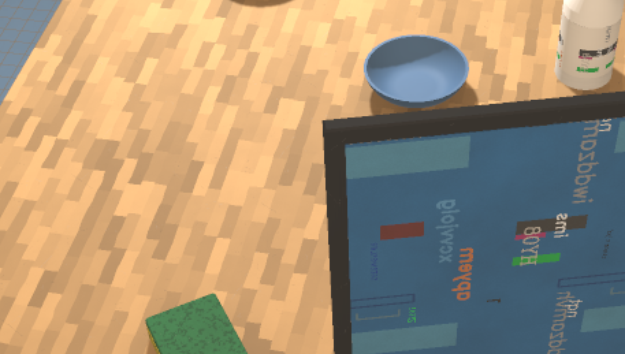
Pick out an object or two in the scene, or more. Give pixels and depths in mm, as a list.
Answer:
- bottle (590,26): 1152 mm

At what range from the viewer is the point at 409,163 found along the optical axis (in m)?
0.543

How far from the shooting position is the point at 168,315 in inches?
39.10

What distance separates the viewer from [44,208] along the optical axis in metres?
1.122

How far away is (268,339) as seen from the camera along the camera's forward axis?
100.1 cm

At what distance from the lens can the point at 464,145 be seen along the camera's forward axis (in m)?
0.538

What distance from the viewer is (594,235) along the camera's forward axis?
58.9 centimetres

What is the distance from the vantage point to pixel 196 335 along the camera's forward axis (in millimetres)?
977
